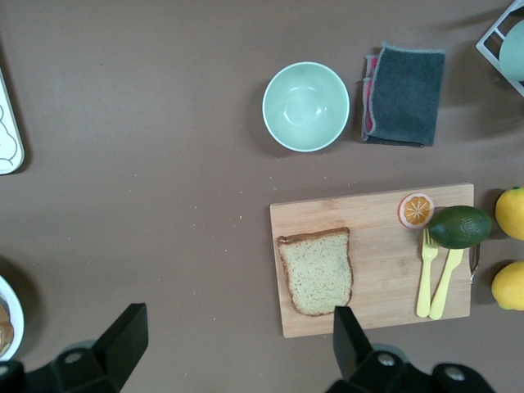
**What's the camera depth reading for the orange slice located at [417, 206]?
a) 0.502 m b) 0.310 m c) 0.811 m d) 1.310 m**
a

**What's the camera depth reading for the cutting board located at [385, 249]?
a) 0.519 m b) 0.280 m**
a

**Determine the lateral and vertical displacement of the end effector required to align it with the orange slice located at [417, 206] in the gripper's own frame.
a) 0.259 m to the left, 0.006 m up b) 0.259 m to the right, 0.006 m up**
b

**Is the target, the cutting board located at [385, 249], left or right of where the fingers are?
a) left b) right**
b

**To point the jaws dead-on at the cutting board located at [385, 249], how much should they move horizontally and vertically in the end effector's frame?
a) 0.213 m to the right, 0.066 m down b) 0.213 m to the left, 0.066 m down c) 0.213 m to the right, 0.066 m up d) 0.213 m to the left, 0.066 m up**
a

